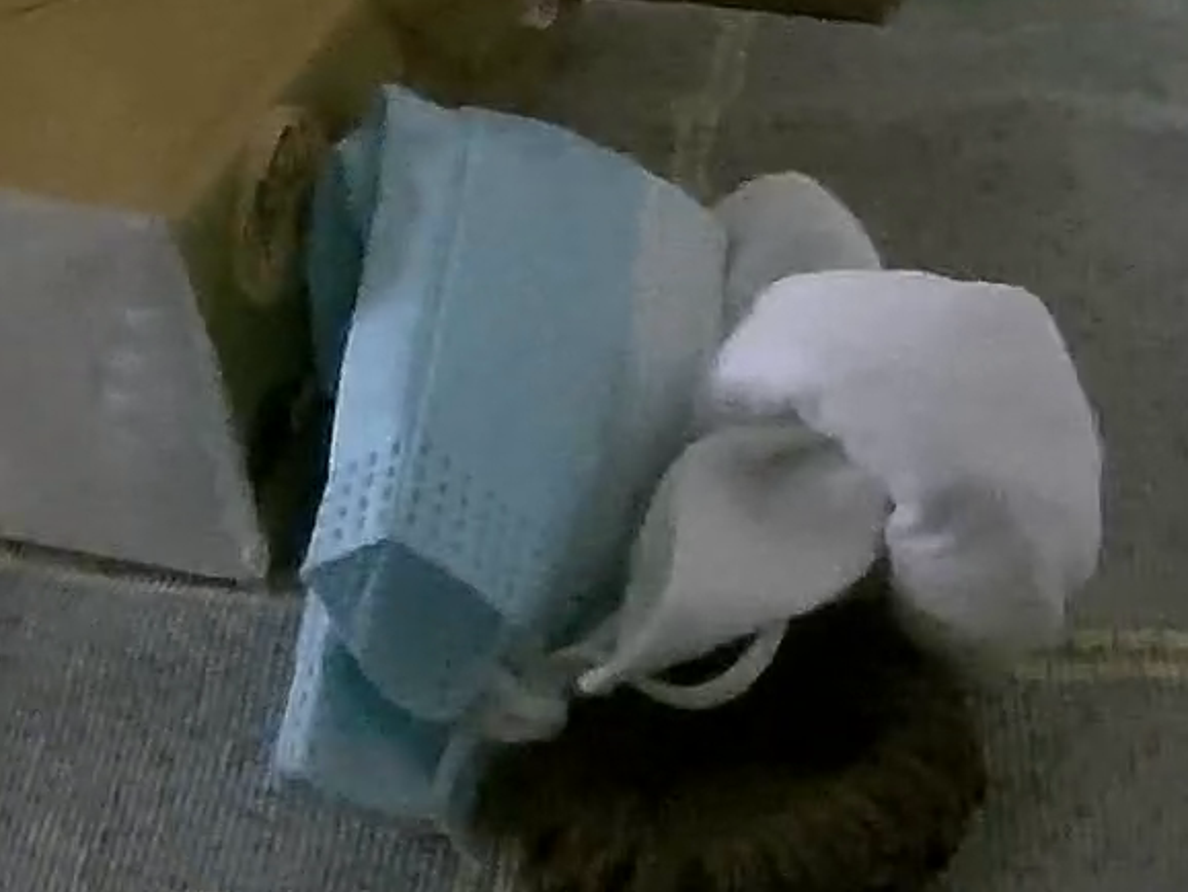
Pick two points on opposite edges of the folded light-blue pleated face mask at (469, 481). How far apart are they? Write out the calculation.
Real size ≈ 7.5 cm
Opposite edges: (390, 817), (553, 126)
Size in the image = √((553 − 390)² + (817 − 126)²) = 710 px
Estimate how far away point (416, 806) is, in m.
0.148
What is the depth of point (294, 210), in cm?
16.5
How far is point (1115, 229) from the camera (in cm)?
22.2
